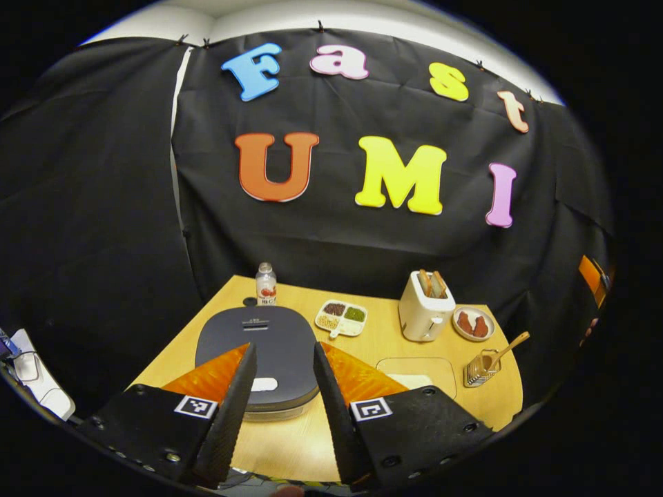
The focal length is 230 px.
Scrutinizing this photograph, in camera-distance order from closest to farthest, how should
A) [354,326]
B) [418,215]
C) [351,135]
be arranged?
[354,326] → [351,135] → [418,215]

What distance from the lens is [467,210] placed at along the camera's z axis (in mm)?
799

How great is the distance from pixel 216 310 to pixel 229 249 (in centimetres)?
34.7

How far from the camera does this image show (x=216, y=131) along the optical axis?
26.78 inches

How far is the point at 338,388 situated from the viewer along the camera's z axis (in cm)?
8.5

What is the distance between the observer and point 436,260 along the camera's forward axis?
88.0cm

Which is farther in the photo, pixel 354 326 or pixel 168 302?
pixel 168 302

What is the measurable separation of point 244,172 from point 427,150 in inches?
28.60

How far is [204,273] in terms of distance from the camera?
0.910 metres

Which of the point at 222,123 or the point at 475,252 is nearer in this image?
the point at 222,123

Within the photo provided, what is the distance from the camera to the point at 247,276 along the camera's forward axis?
35.98 inches

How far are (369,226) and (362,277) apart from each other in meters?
0.242

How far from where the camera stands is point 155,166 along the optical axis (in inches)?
24.17

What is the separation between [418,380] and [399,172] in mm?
777

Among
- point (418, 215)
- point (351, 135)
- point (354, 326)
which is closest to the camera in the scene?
point (354, 326)

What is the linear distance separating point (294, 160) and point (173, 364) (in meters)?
0.847

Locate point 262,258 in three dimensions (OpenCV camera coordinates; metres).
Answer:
(-0.287, 0.048, 0.880)

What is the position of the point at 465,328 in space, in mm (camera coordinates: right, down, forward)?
(482, 309, 618)

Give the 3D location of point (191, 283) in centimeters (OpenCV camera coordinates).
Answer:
(-69.5, 20.3, 93.2)

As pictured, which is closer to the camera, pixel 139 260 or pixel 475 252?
pixel 139 260

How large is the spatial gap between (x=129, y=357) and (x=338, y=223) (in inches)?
46.54

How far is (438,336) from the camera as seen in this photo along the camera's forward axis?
1.988 feet

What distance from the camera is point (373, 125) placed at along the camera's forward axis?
2.326ft
